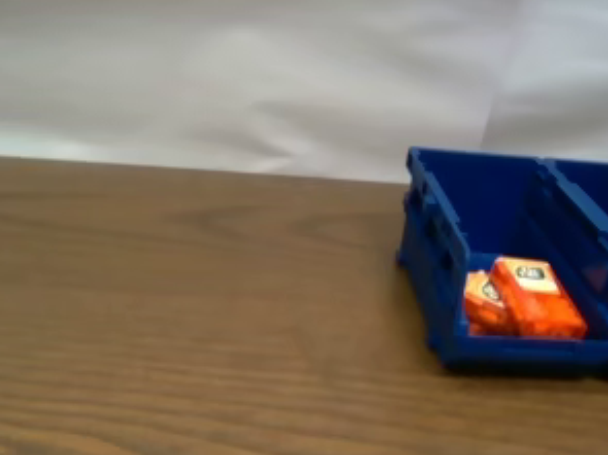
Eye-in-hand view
Estimate the distance from the camera to the orange pack at pixel column 543, row 311.
38.0 cm
How long is the orange pack at pixel column 543, row 311 in reality?
5.6 cm
